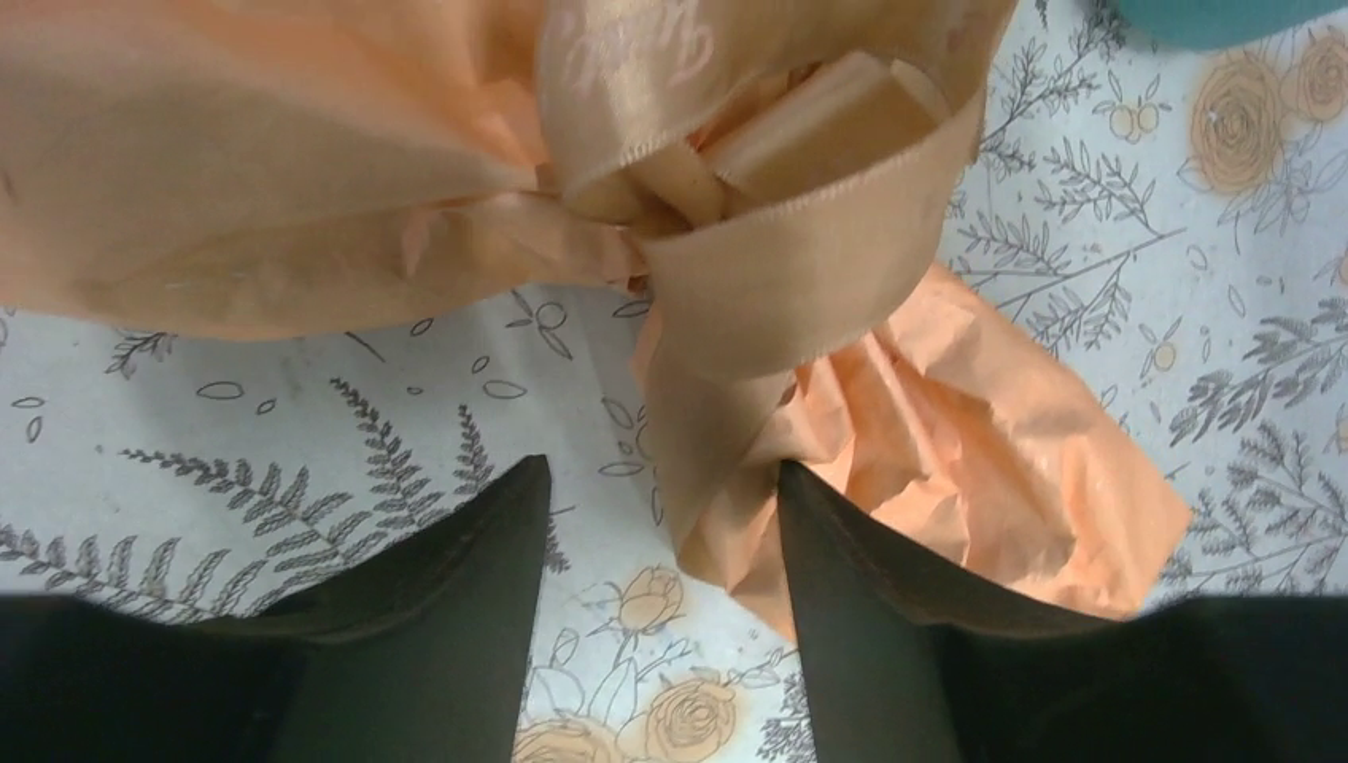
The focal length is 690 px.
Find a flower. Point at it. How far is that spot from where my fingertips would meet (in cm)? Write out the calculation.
Where the fingertips would meet: pixel (667, 475), depth ≈ 14.9 cm
Flower: pixel (681, 732), depth ≈ 19.0 cm
Ahead = object depth - fingertip depth = 19.0 - 14.9 = 4.1 cm
Right of the fingertips ≈ 0.3 cm
Down from the fingertips ≈ 7.7 cm
Distance = √(ahead² + right² + down²) = √(4.1² + 0.3² + 7.7²) = 8.7 cm
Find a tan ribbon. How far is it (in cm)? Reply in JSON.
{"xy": [296, 166], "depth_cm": 8.8}
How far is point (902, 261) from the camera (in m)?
0.099
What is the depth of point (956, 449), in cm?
14.9
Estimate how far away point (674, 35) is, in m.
0.086
